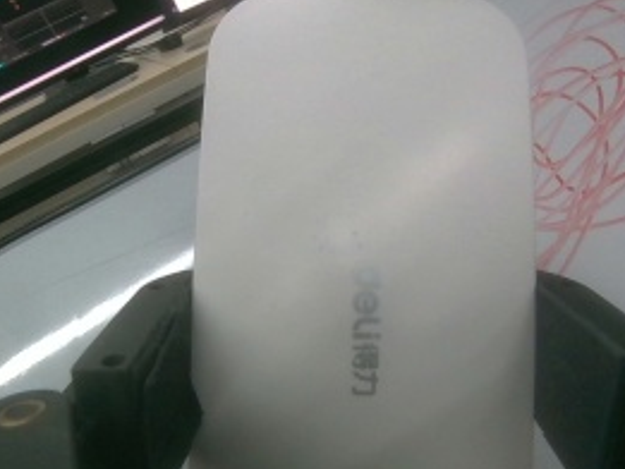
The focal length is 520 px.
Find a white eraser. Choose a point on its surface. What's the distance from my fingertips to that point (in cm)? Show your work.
Where the fingertips would meet: pixel (351, 307), depth ≈ 11.4 cm
White eraser: pixel (360, 458), depth ≈ 8.9 cm
Forward = object depth − fingertip depth = 8.9 − 11.4 = -2.5 cm
Right of the fingertips ≈ 0.0 cm
Down from the fingertips ≈ 2.4 cm
Distance = √(forward² + right² + down²) = √((-2.5)² + 0.0² + 2.4²) = 3.5 cm
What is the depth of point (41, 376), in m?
0.144
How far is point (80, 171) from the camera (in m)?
0.946
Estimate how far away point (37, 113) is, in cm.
130.7
